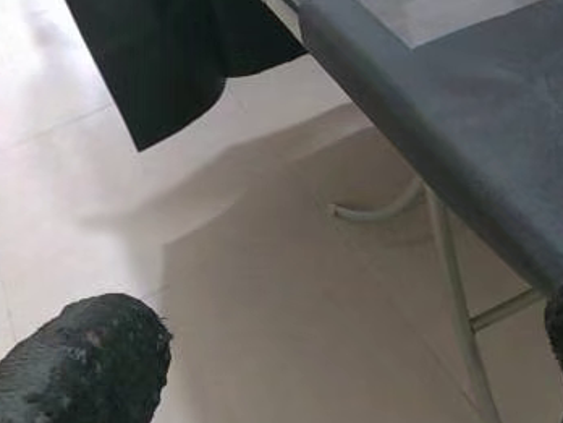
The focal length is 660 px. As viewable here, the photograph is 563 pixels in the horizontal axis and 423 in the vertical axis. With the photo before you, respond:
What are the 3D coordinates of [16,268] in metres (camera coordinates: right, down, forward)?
(-0.447, 0.097, 1.135)

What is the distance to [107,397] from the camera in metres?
0.08

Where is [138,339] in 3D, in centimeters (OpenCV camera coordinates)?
(-2.0, 1.8, 9.2)

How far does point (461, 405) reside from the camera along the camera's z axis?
0.86 meters

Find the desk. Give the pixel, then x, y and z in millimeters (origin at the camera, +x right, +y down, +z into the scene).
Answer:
(474, 46), at (87, -74, 297)

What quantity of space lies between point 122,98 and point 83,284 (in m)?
0.33

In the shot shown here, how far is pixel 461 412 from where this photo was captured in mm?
859

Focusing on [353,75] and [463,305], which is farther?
[463,305]

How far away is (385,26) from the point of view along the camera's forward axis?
321 millimetres

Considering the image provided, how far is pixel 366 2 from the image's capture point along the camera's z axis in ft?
1.11

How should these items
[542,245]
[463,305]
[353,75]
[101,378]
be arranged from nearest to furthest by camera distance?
[101,378]
[542,245]
[353,75]
[463,305]

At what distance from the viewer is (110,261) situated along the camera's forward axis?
1111 millimetres

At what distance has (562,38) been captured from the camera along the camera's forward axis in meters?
0.29

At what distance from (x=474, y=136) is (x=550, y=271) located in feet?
0.22

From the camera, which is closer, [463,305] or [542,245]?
[542,245]

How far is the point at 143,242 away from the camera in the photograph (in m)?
1.13

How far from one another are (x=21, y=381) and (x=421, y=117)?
0.23 metres

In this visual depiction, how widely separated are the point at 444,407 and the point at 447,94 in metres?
0.68
